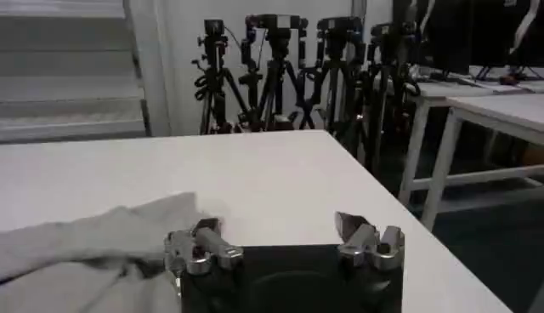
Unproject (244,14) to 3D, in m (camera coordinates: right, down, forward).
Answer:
(-0.164, -0.777, 1.483)

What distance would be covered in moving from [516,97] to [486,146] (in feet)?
2.978

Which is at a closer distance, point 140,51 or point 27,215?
point 27,215

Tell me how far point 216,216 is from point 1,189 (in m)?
0.365

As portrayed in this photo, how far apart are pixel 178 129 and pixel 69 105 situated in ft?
1.680

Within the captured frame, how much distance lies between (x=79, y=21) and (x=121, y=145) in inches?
34.92

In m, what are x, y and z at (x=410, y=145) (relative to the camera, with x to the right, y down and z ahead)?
(0.660, -0.082, 1.365)

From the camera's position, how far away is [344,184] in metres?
0.459

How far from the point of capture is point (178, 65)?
4.745ft

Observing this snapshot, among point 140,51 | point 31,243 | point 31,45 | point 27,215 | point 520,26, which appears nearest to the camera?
point 31,243

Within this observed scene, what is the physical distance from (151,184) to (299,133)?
36.5 centimetres

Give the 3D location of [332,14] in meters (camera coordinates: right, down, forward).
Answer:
(0.331, -0.844, 1.610)

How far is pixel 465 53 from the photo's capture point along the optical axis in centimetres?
122.7

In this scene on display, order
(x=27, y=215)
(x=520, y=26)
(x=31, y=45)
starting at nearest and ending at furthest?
(x=27, y=215)
(x=31, y=45)
(x=520, y=26)

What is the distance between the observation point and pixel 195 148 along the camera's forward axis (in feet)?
1.973

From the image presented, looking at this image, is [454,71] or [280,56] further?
[454,71]

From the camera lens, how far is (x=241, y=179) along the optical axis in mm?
473

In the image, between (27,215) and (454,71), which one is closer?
(27,215)

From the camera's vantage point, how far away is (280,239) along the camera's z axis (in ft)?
1.111

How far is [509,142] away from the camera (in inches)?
74.54

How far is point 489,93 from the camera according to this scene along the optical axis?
48.57 inches

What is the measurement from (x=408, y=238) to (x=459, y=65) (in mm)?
1280

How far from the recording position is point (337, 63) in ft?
4.091
